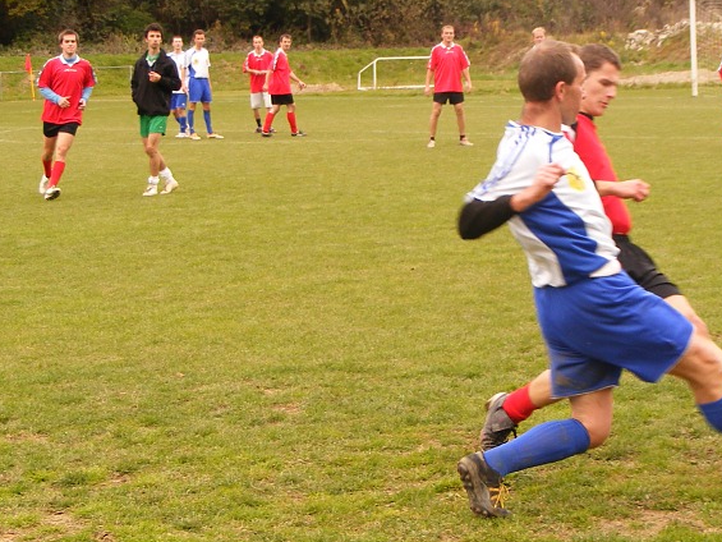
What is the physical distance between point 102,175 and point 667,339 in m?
15.1

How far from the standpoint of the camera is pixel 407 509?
5.27 metres

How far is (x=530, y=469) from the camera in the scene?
5.75 meters

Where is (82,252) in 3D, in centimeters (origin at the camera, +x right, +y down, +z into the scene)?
(-259, -17, 1224)

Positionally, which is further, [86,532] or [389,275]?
[389,275]

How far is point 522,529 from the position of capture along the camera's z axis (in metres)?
4.95

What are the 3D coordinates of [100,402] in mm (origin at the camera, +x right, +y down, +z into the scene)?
(-1427, 719, 7169)

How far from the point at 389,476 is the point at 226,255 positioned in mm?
6255

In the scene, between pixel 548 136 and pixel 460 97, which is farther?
pixel 460 97

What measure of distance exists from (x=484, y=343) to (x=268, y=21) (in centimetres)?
4952

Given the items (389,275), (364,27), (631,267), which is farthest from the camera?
(364,27)

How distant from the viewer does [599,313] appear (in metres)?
4.78

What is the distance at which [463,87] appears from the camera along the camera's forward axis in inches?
875

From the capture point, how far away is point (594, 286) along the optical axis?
188 inches

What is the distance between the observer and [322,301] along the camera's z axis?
31.5ft

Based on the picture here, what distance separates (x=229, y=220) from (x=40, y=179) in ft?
19.2

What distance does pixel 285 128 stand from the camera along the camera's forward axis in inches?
1098

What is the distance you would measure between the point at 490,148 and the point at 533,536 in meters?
16.6

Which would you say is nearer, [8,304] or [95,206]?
[8,304]

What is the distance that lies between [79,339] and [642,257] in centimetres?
435

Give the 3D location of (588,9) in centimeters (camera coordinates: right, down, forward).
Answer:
(973, -1117, 5524)

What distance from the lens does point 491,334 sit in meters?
8.33

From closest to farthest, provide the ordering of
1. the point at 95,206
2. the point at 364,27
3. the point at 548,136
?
the point at 548,136, the point at 95,206, the point at 364,27
